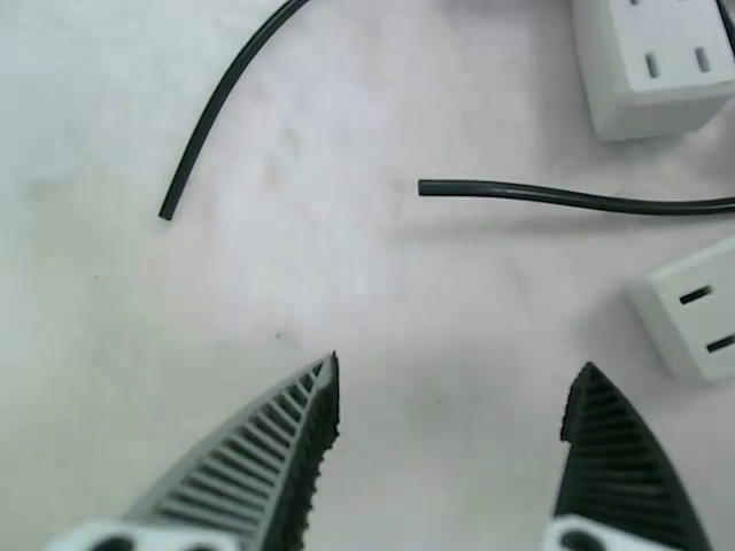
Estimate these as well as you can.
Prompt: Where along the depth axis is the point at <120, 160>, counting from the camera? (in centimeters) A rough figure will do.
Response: About 16 centimeters.

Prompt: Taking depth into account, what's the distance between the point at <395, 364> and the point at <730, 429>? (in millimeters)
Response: approx 85 millimeters

